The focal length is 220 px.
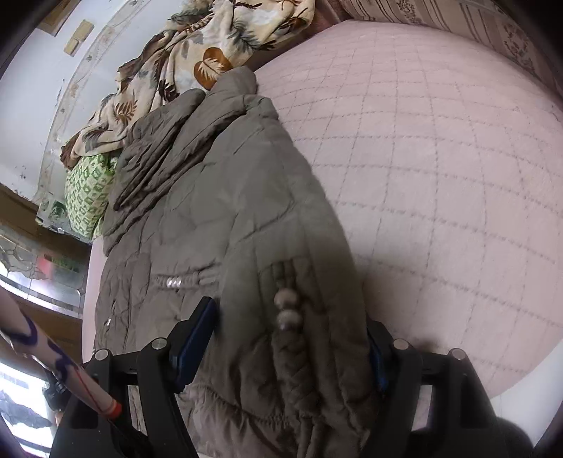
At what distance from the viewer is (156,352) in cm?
6.4

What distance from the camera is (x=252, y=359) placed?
0.298ft

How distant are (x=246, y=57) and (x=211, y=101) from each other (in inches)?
10.80

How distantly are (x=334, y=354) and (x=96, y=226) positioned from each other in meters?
1.031

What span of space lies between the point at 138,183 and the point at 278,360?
34.9 cm

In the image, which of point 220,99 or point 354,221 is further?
point 220,99

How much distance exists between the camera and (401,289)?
4.38 inches

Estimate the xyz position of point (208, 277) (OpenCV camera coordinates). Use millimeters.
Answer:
(-51, 25, 152)

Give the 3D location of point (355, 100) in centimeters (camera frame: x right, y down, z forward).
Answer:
(8.4, -15.4, 18.8)

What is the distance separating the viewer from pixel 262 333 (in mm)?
95

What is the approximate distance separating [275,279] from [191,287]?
0.305ft

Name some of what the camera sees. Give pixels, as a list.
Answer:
- leaf-print blanket (197, 53)
- patterned sleeve (52, 359)

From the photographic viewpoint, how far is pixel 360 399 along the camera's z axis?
0.064m

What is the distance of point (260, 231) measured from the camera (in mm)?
123

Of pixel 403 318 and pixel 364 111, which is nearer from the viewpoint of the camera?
pixel 403 318

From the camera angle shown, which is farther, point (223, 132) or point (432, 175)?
point (223, 132)

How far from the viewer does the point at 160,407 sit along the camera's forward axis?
40 mm

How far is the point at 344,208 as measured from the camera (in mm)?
153
